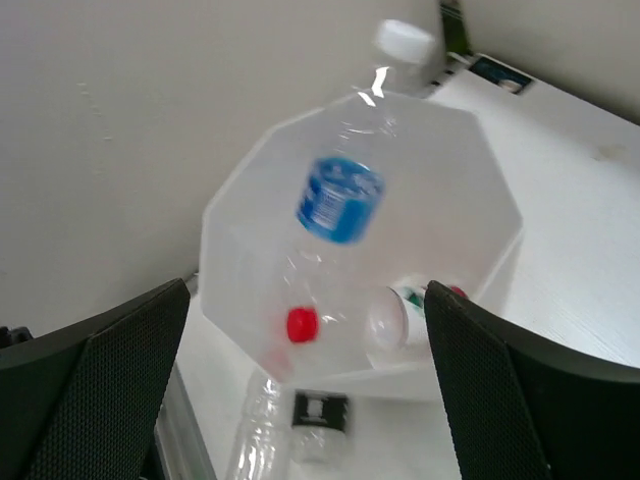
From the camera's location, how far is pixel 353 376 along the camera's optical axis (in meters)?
0.207

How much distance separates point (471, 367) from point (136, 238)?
2.098ft

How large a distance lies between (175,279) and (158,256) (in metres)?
0.073

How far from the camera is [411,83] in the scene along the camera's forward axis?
71.5 cm

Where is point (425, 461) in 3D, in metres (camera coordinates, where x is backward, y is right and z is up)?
(-0.421, 0.113, -0.238)

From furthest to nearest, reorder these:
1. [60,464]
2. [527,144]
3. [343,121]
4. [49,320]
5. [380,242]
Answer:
[49,320], [527,144], [380,242], [343,121], [60,464]

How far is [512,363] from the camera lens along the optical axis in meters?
0.081

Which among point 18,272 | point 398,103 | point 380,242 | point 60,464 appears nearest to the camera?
point 60,464

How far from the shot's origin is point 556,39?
513 mm

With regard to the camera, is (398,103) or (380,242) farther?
(380,242)

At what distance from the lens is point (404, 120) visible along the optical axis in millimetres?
292

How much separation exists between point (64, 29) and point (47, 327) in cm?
49.7

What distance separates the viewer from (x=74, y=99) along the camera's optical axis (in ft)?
1.525

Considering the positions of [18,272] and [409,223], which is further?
[18,272]

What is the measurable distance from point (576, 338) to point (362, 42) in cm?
49.3

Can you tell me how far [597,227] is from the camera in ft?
1.497

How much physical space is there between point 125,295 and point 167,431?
26.5cm

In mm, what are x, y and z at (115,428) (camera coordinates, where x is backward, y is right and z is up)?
(-101, -52, -48)

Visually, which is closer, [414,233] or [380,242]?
[414,233]

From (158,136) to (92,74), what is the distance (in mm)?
109

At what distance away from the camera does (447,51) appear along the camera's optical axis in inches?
27.68

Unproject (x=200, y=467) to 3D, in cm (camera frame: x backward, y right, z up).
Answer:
(-52.7, -16.1, -30.5)

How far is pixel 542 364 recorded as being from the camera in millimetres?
74
